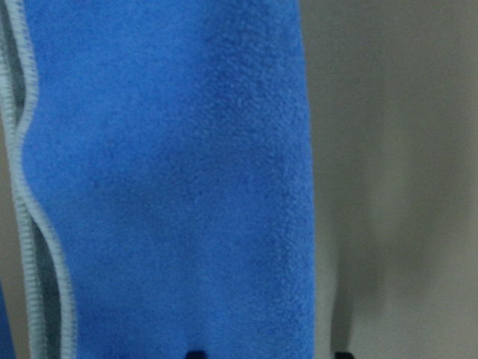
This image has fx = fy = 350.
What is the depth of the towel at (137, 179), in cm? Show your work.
Real size ≈ 11.0 cm
Edges: (18, 181), (310, 177)
Size in pixels = √((310 − 18)² + (181 − 177)²) = 292 px
Depth = focal length × real size / size in pixels = 350 × 11.0 / 292 = 13.2 cm
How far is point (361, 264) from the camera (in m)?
0.15
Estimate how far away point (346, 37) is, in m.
0.13
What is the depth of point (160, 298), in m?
0.15
